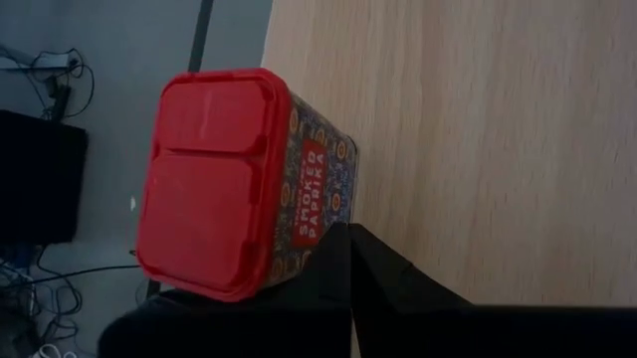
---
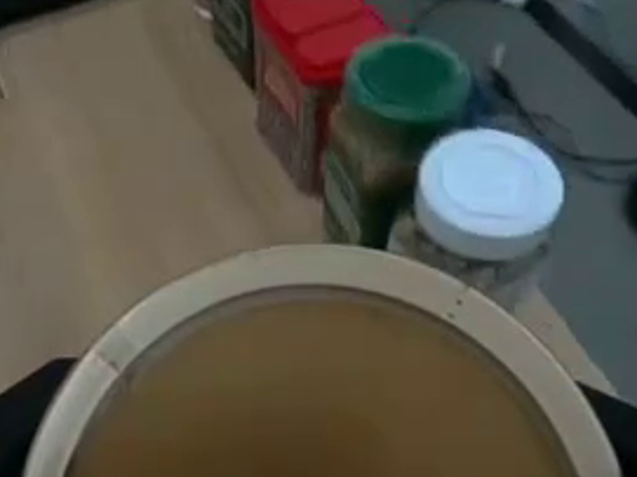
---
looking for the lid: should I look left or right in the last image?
right
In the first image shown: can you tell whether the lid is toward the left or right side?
left
